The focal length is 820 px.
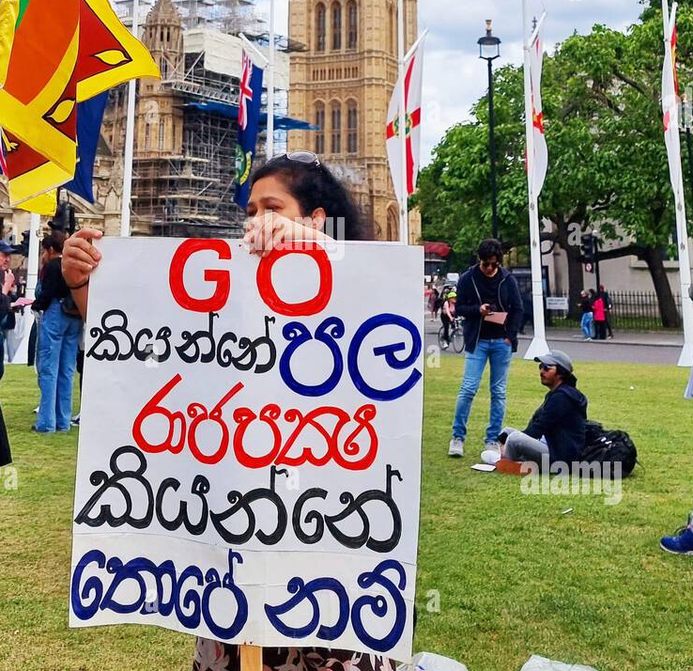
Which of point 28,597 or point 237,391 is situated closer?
point 237,391

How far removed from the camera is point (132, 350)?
2.54m

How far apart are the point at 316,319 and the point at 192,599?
2.93 ft

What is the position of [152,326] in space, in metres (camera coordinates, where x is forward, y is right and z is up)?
(2.53, -0.61, 0.03)

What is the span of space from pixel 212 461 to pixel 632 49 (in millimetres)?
33672

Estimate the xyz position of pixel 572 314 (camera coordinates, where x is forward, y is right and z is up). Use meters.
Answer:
(41.62, 11.20, 1.11)

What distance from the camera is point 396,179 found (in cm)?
1665

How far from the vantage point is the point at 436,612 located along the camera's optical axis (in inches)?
190

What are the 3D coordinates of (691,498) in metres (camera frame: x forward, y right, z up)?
(7.55, 3.03, -1.42)

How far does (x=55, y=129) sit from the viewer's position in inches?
119

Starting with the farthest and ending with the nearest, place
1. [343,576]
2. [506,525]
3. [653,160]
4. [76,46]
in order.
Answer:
1. [653,160]
2. [506,525]
3. [76,46]
4. [343,576]

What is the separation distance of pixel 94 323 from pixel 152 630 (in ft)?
8.85

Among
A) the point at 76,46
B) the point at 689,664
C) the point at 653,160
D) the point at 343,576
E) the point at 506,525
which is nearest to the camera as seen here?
the point at 343,576

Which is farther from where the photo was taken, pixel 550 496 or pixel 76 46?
pixel 550 496

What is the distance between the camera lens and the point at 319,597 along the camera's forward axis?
2369mm

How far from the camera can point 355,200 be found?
3.01 metres

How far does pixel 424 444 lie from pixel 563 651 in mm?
5857

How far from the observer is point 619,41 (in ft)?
107

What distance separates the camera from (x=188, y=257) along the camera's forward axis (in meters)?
2.54

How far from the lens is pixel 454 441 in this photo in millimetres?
9285

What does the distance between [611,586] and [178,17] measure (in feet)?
200

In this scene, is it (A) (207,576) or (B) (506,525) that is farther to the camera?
(B) (506,525)

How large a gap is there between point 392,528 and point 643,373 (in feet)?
56.6
